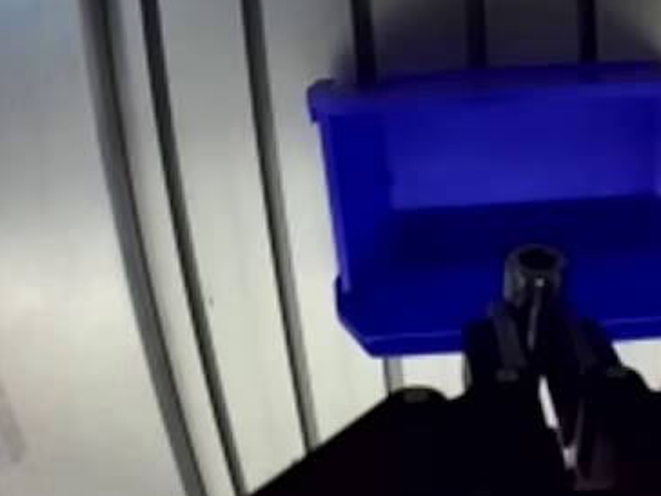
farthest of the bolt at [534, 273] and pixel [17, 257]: Pixel [17, 257]
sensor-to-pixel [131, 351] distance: 36.5cm
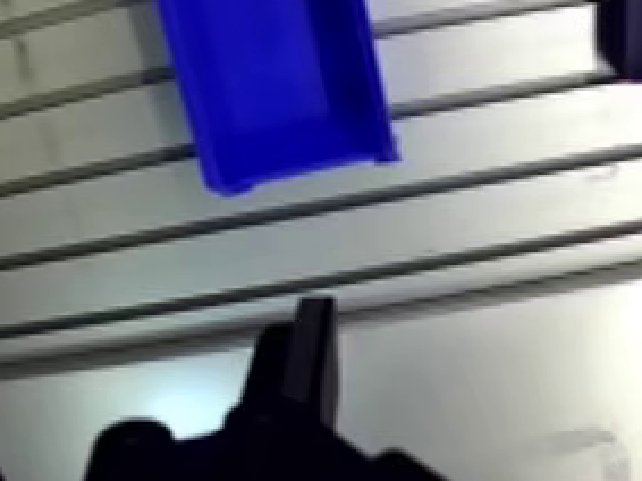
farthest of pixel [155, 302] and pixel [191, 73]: Pixel [155, 302]
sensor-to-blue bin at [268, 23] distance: 49.0cm
